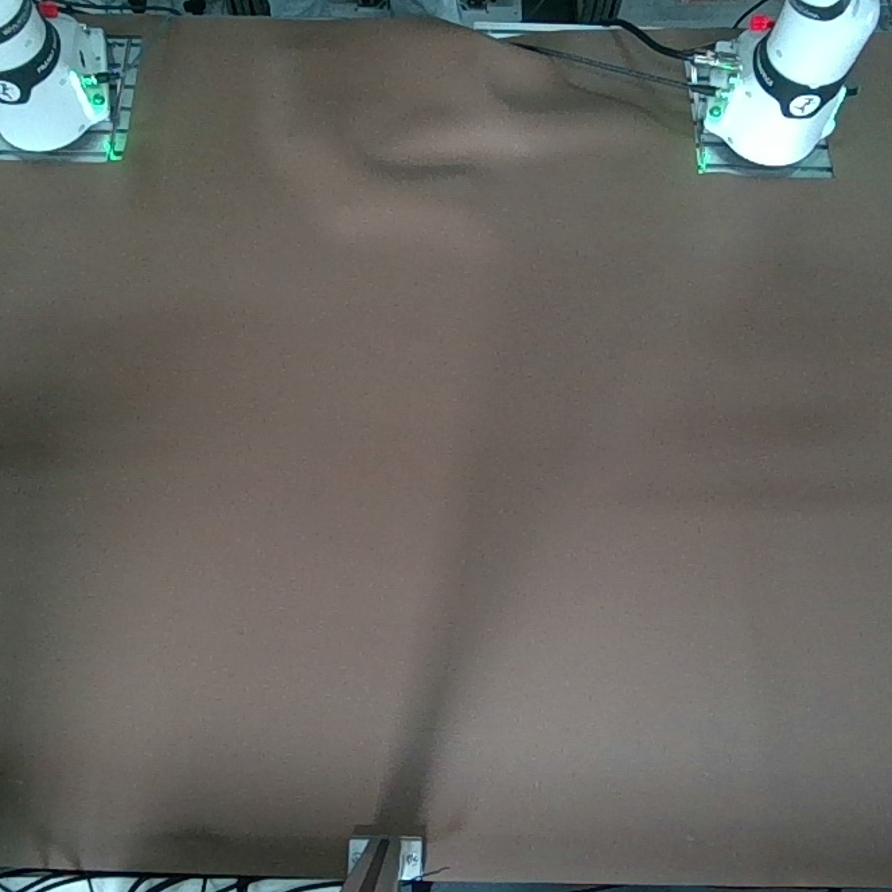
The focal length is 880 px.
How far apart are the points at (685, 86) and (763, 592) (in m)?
0.737
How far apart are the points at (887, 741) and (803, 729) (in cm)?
9.4
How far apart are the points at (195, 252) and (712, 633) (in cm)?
83.0
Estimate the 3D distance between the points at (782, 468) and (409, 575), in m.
0.487
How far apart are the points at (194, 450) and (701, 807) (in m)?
0.731
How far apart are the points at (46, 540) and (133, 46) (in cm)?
75.1
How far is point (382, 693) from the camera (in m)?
1.014
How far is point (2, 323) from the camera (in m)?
1.167
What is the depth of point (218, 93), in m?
1.285
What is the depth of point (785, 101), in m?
1.152
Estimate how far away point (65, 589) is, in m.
1.051
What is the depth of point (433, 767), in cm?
99.1
